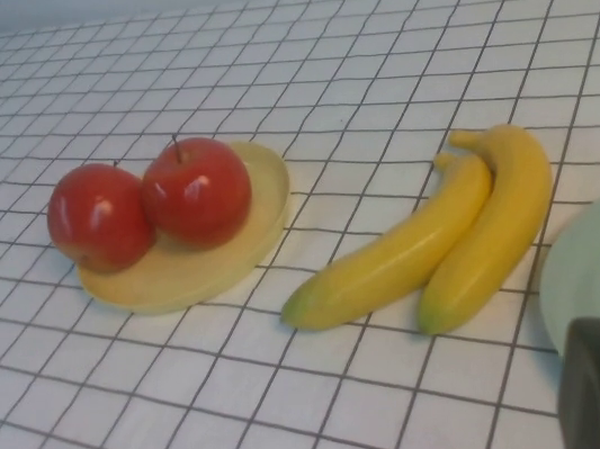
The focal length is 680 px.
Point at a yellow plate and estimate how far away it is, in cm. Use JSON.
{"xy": [176, 277], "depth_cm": 54.4}
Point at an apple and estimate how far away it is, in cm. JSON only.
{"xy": [196, 185], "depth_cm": 49.8}
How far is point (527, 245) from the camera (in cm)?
44.8
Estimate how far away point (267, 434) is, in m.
0.42
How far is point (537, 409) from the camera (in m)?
0.38
